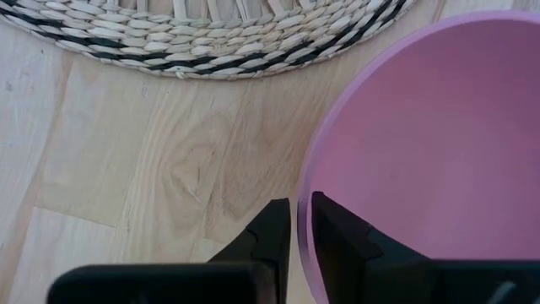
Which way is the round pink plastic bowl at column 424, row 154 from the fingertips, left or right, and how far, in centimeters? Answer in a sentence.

The left-right offset of the round pink plastic bowl at column 424, row 154 with respect to the end effector is 7.5 cm to the right.

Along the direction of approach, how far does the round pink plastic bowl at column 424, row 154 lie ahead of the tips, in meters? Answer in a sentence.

The along-axis distance from the fingertips to the round pink plastic bowl at column 424, row 154 works out to 0.046 m.

